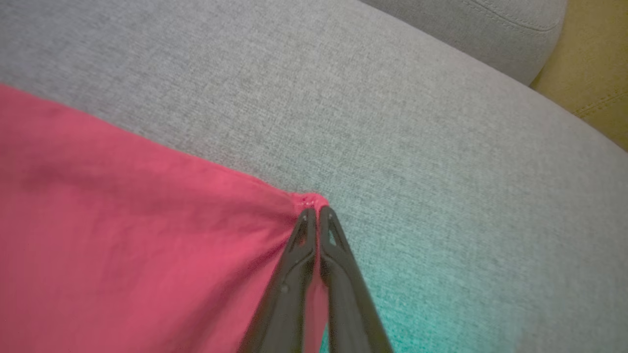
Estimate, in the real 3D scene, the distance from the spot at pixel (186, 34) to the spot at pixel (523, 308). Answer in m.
0.206 m
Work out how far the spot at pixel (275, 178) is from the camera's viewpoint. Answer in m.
0.105 m
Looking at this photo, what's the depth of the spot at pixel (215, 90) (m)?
0.109 m
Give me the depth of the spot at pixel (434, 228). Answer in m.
0.109 m
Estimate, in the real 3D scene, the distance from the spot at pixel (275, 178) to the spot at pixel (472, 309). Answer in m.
0.102 m
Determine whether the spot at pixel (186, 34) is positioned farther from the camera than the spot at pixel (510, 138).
no
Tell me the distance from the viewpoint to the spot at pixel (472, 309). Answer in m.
0.102 m
